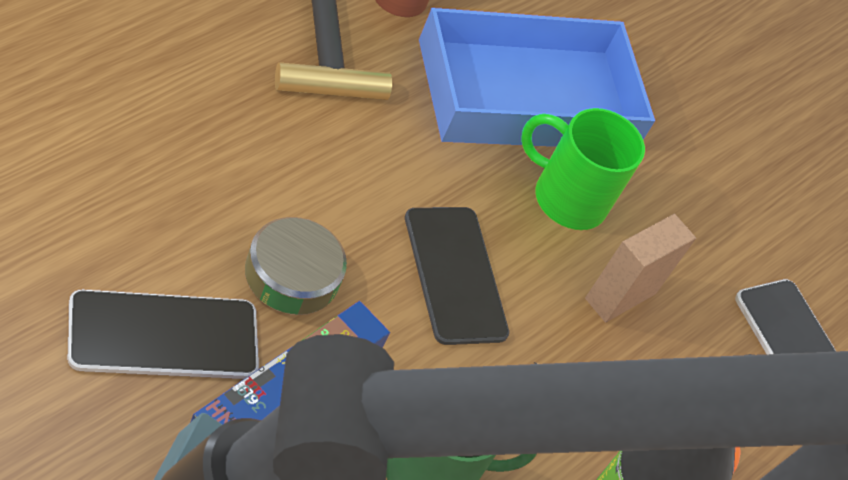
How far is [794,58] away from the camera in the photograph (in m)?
1.703

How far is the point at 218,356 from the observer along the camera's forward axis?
1.263 metres

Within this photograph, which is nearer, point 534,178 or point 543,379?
point 543,379

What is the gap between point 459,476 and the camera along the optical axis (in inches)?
47.06

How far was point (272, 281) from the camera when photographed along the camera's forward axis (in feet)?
4.232

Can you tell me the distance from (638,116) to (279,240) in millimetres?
428

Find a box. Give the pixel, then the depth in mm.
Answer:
[640, 267], 1340 mm

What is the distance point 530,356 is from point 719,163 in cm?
34.9

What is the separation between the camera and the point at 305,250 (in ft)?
4.321

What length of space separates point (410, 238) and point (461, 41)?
0.266m

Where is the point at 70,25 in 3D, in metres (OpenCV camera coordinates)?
(-0.334, -0.202, 1.436)

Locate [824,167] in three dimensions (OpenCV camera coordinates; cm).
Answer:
(42.5, -7.7, 161.4)

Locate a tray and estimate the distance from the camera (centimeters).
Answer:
[526,74], 156.4 centimeters

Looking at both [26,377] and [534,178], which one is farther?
[534,178]

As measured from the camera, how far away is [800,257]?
152.8 centimetres

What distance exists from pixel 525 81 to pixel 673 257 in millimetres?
283

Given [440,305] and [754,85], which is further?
[754,85]

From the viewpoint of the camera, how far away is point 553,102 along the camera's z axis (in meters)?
1.552

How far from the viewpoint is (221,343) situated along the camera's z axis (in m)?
1.271
